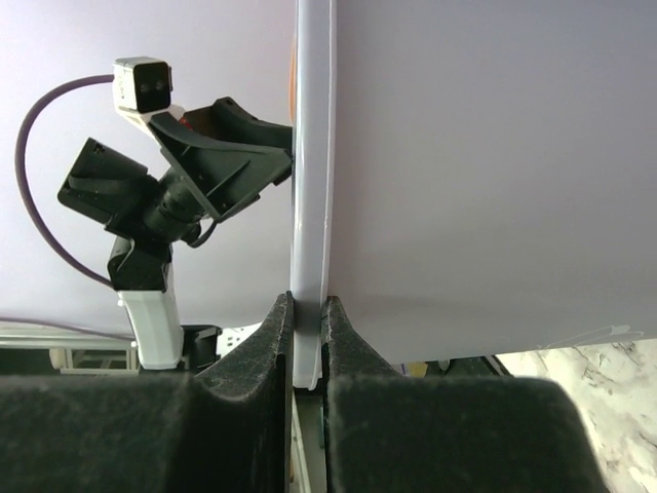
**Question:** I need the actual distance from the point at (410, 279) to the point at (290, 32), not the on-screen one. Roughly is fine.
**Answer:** Just about 67 cm.

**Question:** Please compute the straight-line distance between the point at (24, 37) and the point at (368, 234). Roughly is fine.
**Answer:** Just about 76 cm.

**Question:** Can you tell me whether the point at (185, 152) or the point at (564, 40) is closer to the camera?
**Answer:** The point at (564, 40) is the nearer one.

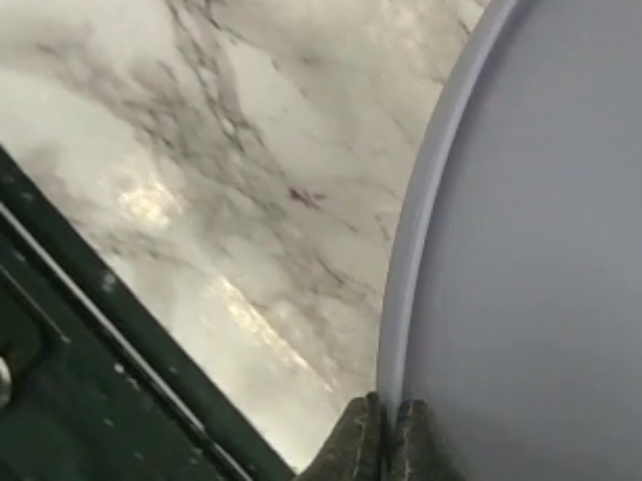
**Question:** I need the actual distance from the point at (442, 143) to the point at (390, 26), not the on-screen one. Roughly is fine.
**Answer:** Just about 19 cm.

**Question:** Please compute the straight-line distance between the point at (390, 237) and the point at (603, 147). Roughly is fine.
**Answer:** Just about 18 cm.

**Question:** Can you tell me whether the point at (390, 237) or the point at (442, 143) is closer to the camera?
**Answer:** The point at (442, 143) is the nearer one.

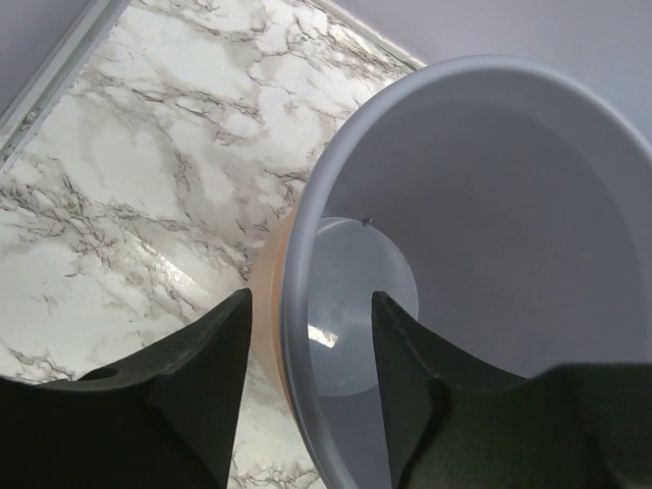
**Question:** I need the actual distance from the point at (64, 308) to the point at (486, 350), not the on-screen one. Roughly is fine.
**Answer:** Just about 38 cm.

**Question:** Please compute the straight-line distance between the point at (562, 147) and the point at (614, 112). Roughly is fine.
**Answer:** Just about 3 cm.

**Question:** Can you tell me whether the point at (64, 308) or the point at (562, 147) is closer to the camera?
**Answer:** The point at (562, 147) is the nearer one.

